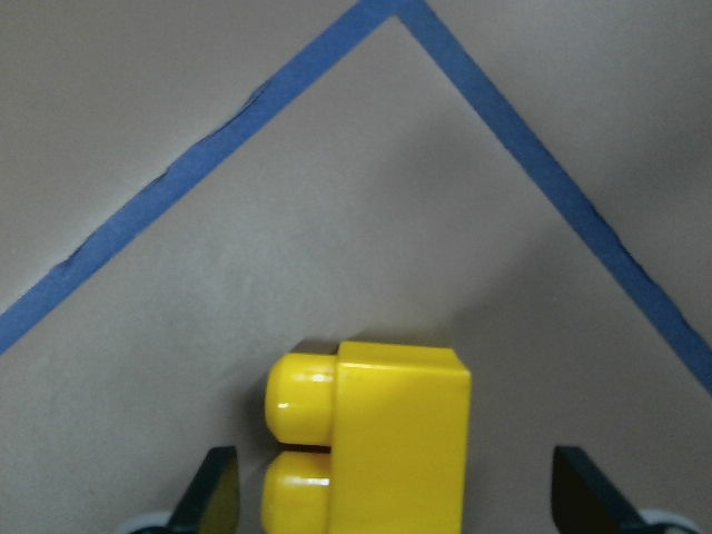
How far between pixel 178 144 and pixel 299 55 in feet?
0.162

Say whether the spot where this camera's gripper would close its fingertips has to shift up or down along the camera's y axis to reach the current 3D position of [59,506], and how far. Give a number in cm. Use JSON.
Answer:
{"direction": "down", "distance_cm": 2.5}

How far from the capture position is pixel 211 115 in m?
0.169

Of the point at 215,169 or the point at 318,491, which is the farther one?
the point at 215,169

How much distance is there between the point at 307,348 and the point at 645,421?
118mm

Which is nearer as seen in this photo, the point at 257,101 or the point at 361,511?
the point at 361,511

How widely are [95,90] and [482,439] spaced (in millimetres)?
174

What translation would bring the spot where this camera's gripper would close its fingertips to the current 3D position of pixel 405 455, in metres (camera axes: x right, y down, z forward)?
(0.001, -0.005, -0.016)

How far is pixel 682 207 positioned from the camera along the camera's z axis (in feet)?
0.561

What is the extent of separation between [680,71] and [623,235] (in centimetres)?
5.6

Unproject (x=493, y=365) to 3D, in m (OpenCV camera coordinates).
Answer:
(0.045, 0.032, 0.174)

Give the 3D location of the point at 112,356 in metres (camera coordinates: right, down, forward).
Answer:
(-0.083, 0.030, 0.174)

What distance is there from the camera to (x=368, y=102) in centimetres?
16.9

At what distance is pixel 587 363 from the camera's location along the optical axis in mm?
174

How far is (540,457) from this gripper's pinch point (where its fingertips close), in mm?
52

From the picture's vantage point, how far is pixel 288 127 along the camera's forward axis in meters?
0.169

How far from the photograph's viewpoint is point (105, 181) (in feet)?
0.560

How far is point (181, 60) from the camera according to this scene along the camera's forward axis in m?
0.168

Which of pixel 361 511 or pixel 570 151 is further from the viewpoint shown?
pixel 570 151

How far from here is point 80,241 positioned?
172mm

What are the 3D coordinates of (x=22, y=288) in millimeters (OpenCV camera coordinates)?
(-113, 7, 173)

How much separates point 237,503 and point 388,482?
4.3 cm

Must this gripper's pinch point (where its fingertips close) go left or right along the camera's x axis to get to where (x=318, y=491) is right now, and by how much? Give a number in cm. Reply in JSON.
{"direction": "left", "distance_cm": 2.4}

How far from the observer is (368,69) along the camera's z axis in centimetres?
16.8

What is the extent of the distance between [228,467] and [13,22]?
15.8 centimetres
